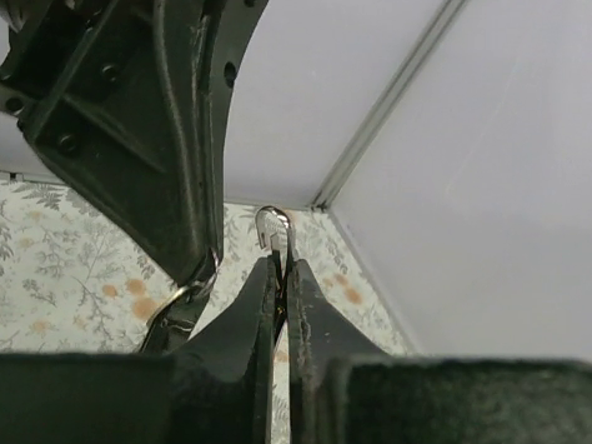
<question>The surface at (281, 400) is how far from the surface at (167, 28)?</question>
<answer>Roughly 12.2 cm</answer>
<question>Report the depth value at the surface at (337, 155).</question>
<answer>Roughly 108.0 cm</answer>
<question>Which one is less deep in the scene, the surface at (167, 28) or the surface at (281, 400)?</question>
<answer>The surface at (281, 400)</answer>
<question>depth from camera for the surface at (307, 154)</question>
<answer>Roughly 104.4 cm</answer>
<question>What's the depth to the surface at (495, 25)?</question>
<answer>Roughly 82.7 cm</answer>
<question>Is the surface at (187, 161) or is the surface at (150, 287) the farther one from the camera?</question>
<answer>The surface at (150, 287)</answer>
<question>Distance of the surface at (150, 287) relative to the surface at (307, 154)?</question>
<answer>Roughly 47.3 cm</answer>
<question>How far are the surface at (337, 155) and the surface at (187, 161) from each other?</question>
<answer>Roughly 94.2 cm</answer>
